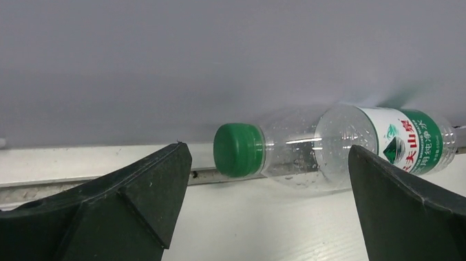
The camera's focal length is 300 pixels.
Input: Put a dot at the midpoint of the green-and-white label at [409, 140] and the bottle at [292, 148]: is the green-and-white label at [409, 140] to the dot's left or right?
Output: Right
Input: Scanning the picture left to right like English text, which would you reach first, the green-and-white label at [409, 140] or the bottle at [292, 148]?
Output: The bottle
